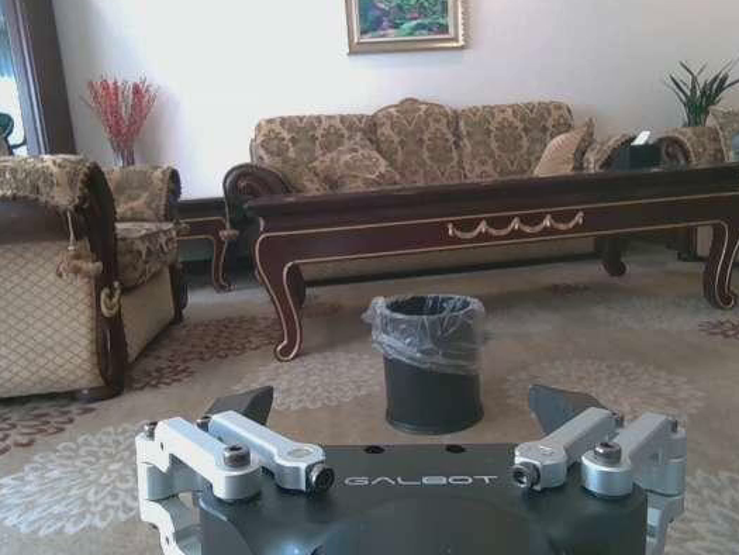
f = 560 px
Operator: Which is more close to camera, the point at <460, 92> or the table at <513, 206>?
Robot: The table at <513, 206>.
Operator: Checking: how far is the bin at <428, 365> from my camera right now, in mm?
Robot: 1146 millimeters.
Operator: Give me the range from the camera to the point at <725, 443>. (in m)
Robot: 1.059 meters.
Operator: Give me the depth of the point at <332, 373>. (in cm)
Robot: 162.2 centimeters.
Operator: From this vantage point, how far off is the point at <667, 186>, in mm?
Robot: 1815 millimeters.
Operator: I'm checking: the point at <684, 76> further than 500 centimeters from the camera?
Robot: No.
